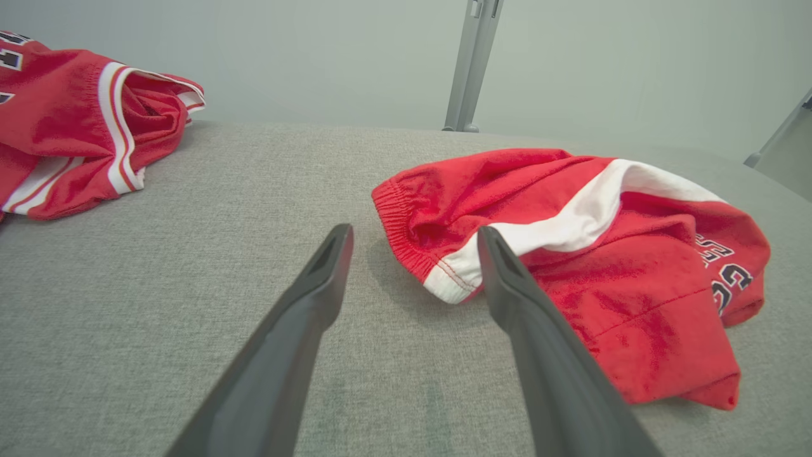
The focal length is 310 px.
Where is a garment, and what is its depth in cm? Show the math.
Position in the image: (571, 254)
Edges: (426, 163), (725, 327)
Apparent span = √((725 − 426)² + (327 − 163)²) = 341 px
True span ≈ 17.9 cm
Depth = focal length × true span / apparent span = 310 × 17.9 / 341 = 16.3 cm
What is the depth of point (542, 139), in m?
0.432
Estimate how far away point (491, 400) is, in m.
0.155
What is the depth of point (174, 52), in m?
0.555
